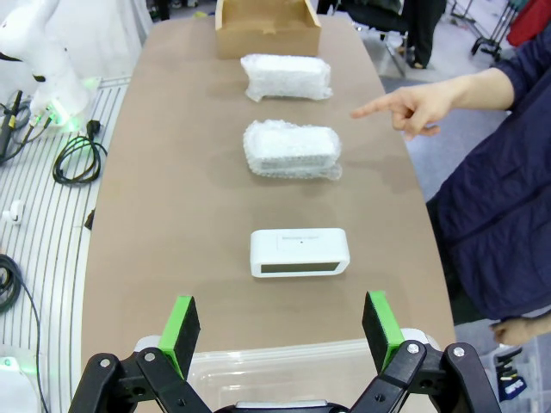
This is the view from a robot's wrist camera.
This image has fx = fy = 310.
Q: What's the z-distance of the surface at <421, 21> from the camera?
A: Estimated at 1935 mm.
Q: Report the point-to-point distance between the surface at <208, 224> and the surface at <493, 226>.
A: Best guess: 510 mm.
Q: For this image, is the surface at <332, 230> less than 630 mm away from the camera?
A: Yep.
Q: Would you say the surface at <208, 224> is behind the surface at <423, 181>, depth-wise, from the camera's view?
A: Nope.
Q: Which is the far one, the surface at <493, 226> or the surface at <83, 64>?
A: Farther: the surface at <83, 64>
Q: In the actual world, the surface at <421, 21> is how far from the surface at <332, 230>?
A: My estimate is 2383 mm.
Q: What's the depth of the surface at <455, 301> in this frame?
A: Looks like 657 mm.
